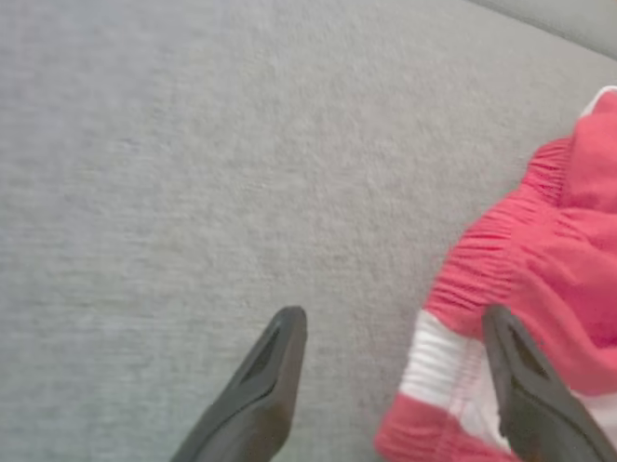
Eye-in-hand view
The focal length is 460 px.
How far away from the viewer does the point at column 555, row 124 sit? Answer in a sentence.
In camera coordinates, the point at column 555, row 124 has a depth of 23.9 centimeters.
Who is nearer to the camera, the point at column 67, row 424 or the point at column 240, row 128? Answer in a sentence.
Between the point at column 67, row 424 and the point at column 240, row 128, the one closer to the camera is the point at column 67, row 424.
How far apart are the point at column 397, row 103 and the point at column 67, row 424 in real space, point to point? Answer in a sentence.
The distance of the point at column 397, row 103 from the point at column 67, row 424 is about 16.9 centimeters.
